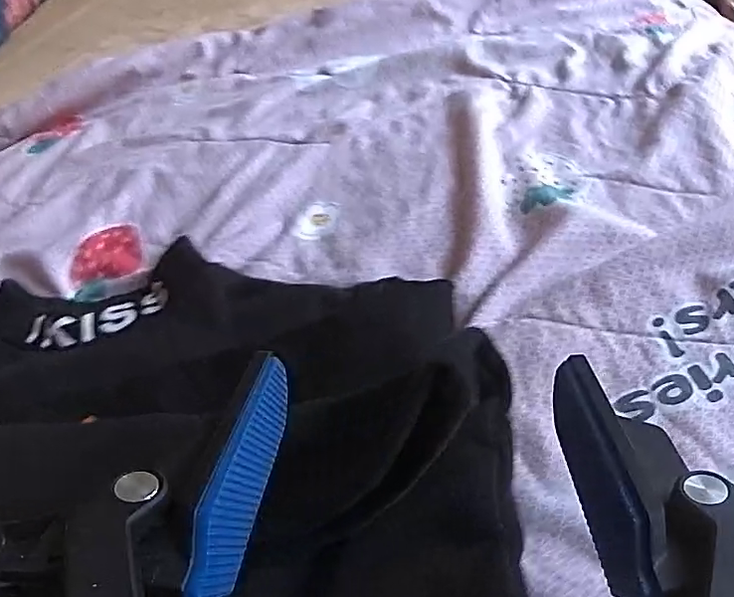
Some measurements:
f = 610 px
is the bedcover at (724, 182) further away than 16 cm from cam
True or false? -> True
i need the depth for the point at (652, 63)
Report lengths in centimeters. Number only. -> 42.9
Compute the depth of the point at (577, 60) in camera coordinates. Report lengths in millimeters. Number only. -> 459
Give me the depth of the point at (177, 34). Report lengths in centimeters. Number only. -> 74.3
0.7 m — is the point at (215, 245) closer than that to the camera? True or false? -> True
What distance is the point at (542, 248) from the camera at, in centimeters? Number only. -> 29.9
